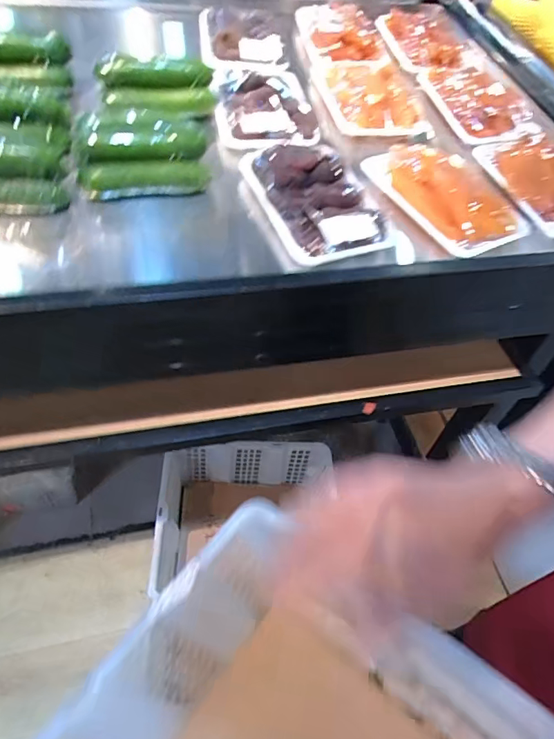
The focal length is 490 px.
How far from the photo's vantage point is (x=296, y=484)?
1.137m

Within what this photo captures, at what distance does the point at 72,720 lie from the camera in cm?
41.1

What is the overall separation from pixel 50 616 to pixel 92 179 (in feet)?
2.775

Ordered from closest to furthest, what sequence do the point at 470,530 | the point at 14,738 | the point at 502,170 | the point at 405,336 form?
1. the point at 470,530
2. the point at 405,336
3. the point at 502,170
4. the point at 14,738

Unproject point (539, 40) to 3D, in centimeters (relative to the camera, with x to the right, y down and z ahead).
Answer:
(43.7, -54.8, 81.1)

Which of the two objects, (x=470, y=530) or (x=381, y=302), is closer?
(x=470, y=530)

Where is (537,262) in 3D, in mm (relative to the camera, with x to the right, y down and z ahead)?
(269, -111, 503)

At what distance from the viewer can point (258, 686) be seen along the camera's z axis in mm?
529

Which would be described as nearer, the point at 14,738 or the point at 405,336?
the point at 405,336

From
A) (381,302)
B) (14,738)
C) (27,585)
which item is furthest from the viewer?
(27,585)

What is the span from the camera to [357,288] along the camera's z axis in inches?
17.96

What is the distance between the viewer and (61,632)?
3.063 feet

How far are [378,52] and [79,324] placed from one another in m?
0.644

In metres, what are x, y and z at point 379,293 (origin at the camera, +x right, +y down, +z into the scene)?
(0.099, -0.074, 0.472)

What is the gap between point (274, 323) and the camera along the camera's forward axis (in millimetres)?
475

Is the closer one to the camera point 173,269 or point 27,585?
point 173,269

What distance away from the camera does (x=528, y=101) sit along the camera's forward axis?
698 millimetres

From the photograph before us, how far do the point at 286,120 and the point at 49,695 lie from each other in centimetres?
103.3

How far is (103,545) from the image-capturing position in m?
1.037

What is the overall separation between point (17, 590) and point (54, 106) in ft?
2.939

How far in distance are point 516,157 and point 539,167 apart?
1.19 inches

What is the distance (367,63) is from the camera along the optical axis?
717 millimetres

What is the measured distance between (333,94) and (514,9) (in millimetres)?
516
